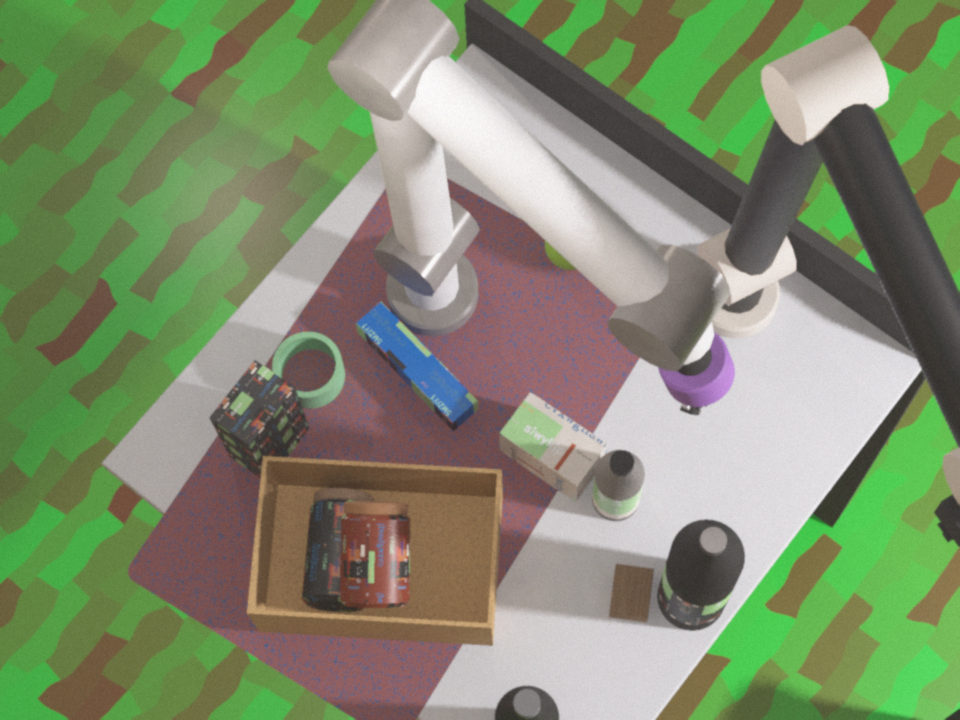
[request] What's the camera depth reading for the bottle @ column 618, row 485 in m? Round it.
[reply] 2.4 m
